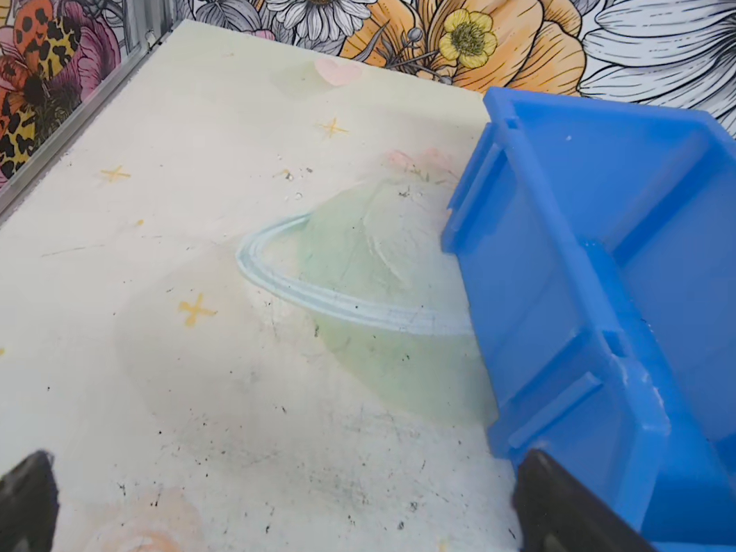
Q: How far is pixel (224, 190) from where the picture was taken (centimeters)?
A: approx. 36cm
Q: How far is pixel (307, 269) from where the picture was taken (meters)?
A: approx. 0.33m
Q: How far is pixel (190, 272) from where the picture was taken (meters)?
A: approx. 0.31m
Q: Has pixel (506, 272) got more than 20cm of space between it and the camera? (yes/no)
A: yes
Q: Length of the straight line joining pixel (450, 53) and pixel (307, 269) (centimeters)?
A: approx. 32cm
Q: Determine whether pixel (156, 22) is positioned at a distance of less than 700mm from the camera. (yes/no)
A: yes
